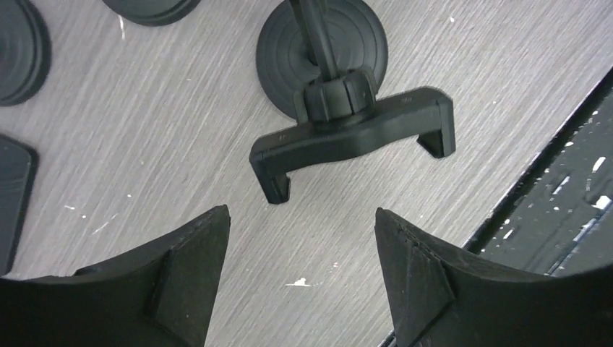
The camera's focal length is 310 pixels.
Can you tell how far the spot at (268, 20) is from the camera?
261 millimetres
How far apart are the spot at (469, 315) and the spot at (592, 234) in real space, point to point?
295 millimetres
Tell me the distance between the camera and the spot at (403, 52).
267 millimetres
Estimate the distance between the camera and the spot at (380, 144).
109 millimetres
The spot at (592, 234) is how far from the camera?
268 millimetres
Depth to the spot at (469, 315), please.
66 millimetres
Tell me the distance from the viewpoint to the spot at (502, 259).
280 millimetres
